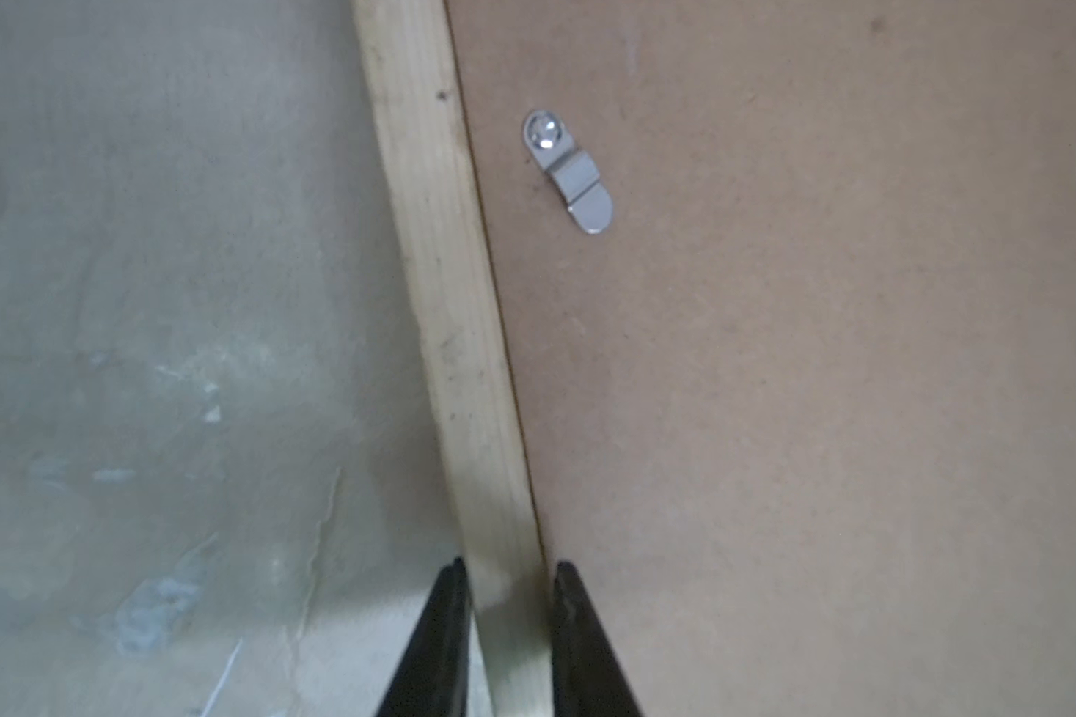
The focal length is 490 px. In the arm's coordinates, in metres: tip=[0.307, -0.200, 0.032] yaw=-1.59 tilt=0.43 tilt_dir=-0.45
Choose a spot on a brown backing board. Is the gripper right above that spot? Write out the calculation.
Brown backing board: pixel (875, 369)
Going straight down, the gripper lands at: (506, 596)
Error right in the picture ≈ 0.089 m
Error up in the picture ≈ 0.037 m
Picture right, in the arm's axes = (cos(yaw), sin(yaw)) = (cos(-1.59), sin(-1.59)) = (-0.019, -1.000)
Picture up, in the arm's axes = (-sin(yaw), cos(yaw)) = (1.000, -0.019)
Move = error right × picture right + error up × picture up = 0.089 × (-0.019, -1.000) + 0.037 × (1.000, -0.019) = (0.035, -0.090) m
New position = tip + move = (0.307, -0.200) + (0.035, -0.090) = (0.342, -0.290) m
Length of the move = √(0.035² + (-0.090)²) = 0.097 m
Lined up (within 0.02 m)? 0.097 ≥ 0.02, so no
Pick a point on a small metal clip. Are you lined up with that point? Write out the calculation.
Small metal clip: pixel (562, 158)
Going straight down, the gripper lands at: (506, 596)
Error right in the picture ≈ 0.012 m
Error up in the picture ≈ 0.078 m
Picture right, in the arm's axes = (cos(yaw), sin(yaw)) = (cos(-1.59), sin(-1.59)) = (-0.019, -1.000)
Picture up, in the arm's axes = (-sin(yaw), cos(yaw)) = (1.000, -0.019)
Move = error right × picture right + error up × picture up = 0.012 × (-0.019, -1.000) + 0.078 × (1.000, -0.019) = (0.078, -0.013) m
New position = tip + move = (0.307, -0.200) + (0.078, -0.013) = (0.385, -0.213) m
Length of the move = √(0.078² + (-0.013)²) = 0.079 m
Lined up (within 0.02 m)? 0.079 ≥ 0.02, so no
